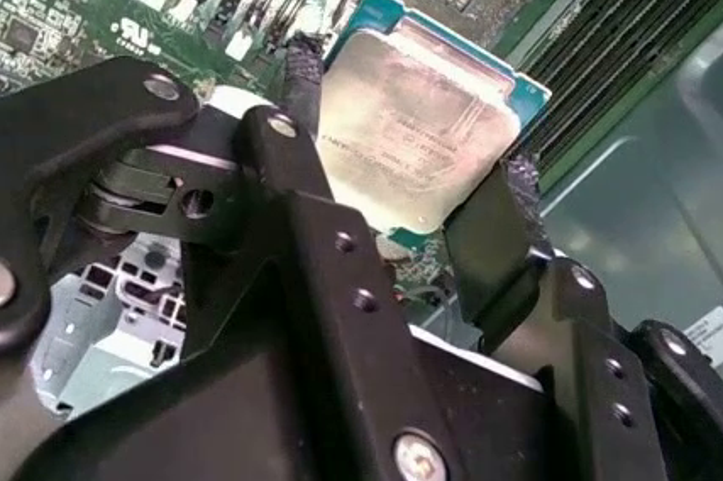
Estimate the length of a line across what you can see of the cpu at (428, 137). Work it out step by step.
Physical size ~ 4.2 cm
Opposite edges: (324, 73), (486, 173)
Size in the image = sqrt((486 - 324)**2 + (173 - 73)**2) = 190 px
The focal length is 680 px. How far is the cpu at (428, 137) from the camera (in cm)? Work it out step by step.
Depth = focal length * physical size / size in the image = 680 * 4.2 / 190 = 15.0 cm
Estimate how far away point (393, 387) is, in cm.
6.9
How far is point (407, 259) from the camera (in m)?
0.324
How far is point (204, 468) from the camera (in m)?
0.059
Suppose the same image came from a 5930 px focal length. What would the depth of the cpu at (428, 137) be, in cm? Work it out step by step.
Depth = focal length * physical size / size in the image = 5930 * 4.2 / 190 = 131.1 cm
